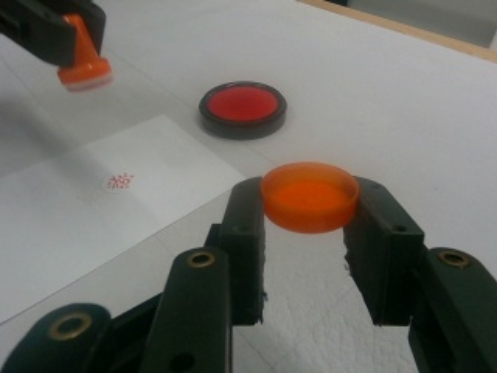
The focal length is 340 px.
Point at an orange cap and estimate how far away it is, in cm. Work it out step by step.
Position in the image: (87, 73)
Endpoints: (84, 25), (84, 89)
Size in the image = 89 - 25 = 64 px
Physical size ≈ 3.1 cm
Distance = focal length · physical size / size in the image = 340 · 3.1 / 64 = 16.5 cm
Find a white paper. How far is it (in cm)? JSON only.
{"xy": [47, 221], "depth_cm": 19.1}
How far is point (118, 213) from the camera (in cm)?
19.7
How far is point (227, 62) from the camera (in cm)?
34.7
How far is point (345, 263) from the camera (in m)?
0.18
